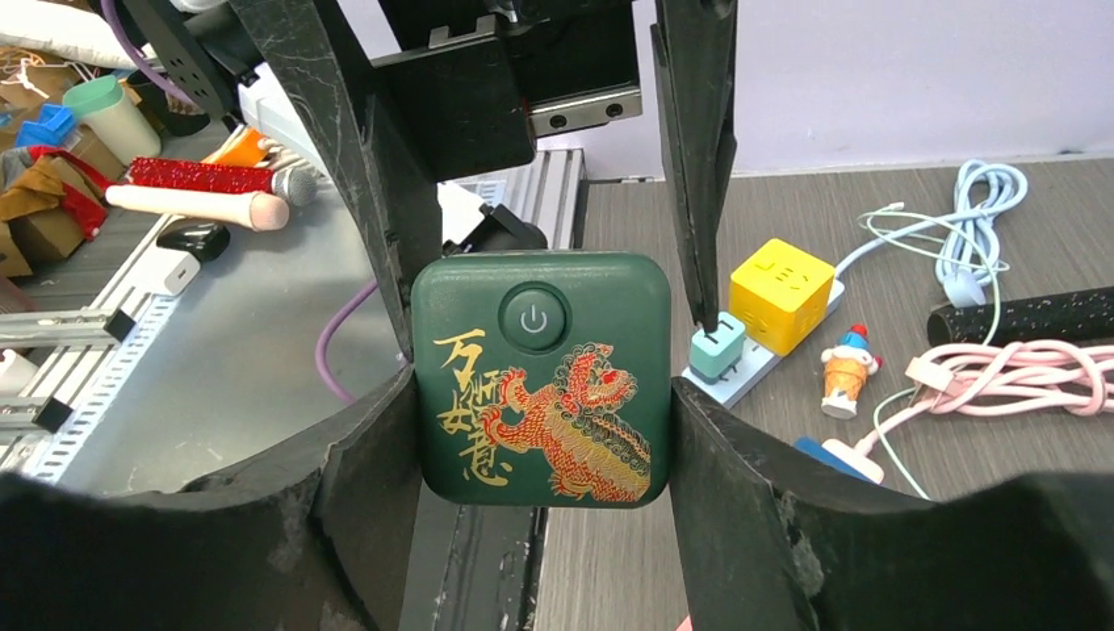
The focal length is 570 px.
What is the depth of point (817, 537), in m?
0.060
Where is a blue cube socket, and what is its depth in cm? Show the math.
Location: (717, 349)
Edges: (692, 369), (741, 323)
Apparent span = sqrt((741 - 692)^2 + (369 - 323)^2) = 67 px
Actual span ≈ 5.2 cm
Depth = focal length * actual span / apparent span = 570 * 5.2 / 67 = 44.2 cm
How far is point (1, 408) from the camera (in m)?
0.568
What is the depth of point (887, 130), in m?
0.673
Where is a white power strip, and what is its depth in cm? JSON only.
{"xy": [51, 463], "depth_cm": 54.8}
